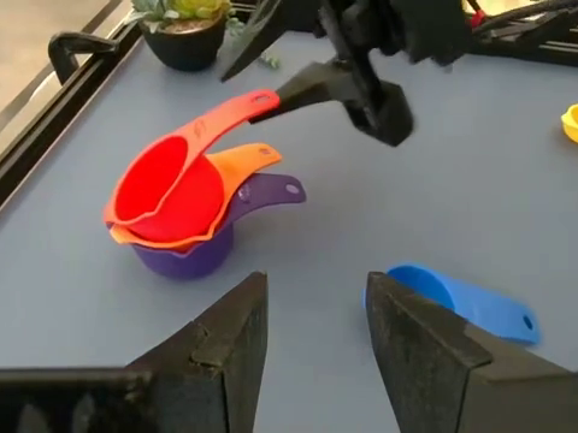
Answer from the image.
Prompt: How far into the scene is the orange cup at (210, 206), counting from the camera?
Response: About 11.1 inches.

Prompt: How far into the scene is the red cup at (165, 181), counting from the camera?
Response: About 11.4 inches.

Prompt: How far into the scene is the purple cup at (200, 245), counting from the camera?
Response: About 11.2 inches.

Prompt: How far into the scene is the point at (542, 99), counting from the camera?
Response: About 18.2 inches.

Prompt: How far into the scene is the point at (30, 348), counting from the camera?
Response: About 10.8 inches.

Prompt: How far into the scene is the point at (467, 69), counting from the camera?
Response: About 19.4 inches.

